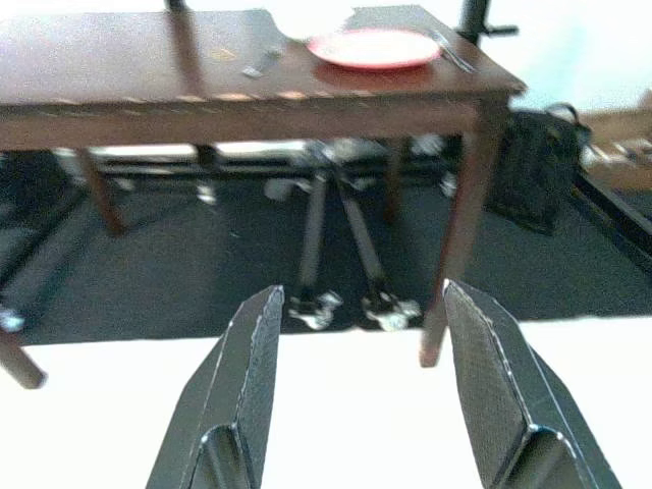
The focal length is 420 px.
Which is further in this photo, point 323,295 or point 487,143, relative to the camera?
point 323,295

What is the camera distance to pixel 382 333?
1.089m

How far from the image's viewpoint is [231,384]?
75 millimetres

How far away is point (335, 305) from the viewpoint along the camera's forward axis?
1.122m

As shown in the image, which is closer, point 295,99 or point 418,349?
point 295,99

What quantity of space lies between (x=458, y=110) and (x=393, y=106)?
0.094 meters

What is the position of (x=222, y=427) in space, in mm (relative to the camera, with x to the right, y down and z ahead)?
(-17, 30, 67)

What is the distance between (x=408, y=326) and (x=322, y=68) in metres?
0.687

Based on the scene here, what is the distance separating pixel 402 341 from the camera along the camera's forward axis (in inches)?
42.09

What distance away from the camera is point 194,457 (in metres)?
0.064

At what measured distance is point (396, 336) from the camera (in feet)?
3.572

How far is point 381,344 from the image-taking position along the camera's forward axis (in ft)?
3.508

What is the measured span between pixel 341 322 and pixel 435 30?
0.713 metres

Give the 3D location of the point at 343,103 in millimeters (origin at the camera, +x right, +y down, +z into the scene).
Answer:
(19, -182, 547)

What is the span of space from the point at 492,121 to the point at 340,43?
11.74 inches

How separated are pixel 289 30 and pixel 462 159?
387mm

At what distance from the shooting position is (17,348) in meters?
0.899

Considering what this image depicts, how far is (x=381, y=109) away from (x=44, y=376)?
1.008 meters

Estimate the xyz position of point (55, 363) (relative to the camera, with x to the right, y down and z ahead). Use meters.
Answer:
(-0.688, 0.306, 1.039)

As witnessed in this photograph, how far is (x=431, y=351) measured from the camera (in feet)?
3.139
